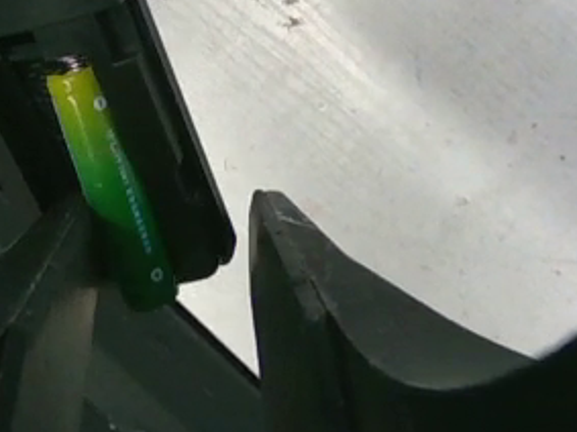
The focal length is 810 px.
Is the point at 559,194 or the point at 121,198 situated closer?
the point at 121,198

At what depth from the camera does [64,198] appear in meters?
0.133

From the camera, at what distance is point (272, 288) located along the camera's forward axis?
116 millimetres

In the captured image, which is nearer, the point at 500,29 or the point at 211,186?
the point at 211,186

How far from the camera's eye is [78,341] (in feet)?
0.408

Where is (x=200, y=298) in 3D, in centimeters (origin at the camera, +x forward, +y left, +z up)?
(31.7, 3.5, -3.1)

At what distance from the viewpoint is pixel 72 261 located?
0.369 ft

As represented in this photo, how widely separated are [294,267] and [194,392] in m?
0.240

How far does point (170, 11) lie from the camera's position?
0.907 ft

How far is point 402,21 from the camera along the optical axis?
0.259 metres

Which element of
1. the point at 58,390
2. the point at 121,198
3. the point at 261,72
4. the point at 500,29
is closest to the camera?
the point at 58,390

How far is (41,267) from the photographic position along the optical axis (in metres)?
0.100

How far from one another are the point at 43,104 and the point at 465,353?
80 millimetres

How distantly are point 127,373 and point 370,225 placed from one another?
125 mm

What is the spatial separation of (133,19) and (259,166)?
17.5 cm

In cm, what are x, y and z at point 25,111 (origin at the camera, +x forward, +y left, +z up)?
(12.8, 4.3, 1.7)

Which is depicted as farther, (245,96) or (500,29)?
(245,96)

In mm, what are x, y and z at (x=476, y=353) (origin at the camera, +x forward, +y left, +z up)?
(78, -17, -12)

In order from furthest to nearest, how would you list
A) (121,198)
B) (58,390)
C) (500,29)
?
(500,29) → (121,198) → (58,390)

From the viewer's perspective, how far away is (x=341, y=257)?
4.34 inches

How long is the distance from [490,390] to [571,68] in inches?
8.89

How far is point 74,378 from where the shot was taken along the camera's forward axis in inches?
4.74
